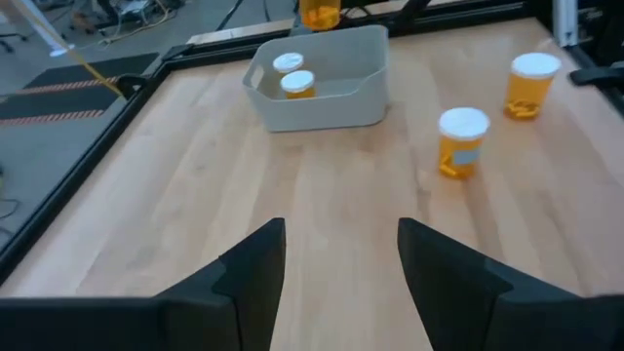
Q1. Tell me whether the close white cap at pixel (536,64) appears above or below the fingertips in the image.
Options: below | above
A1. above

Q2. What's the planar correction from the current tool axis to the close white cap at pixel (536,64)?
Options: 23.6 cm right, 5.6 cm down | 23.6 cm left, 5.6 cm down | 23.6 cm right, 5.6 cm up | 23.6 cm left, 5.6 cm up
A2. 23.6 cm right, 5.6 cm up

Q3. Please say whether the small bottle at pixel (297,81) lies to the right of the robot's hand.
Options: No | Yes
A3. No

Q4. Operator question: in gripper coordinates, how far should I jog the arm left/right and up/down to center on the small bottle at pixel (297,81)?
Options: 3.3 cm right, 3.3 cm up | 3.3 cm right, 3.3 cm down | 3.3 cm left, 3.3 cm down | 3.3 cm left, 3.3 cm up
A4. 3.3 cm left, 3.3 cm up

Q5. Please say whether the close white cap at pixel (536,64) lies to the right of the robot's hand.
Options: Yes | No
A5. Yes

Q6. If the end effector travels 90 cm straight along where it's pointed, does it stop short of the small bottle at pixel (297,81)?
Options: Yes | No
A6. No

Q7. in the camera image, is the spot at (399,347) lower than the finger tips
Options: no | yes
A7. yes

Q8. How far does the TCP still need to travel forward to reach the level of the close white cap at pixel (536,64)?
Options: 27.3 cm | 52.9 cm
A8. 27.3 cm

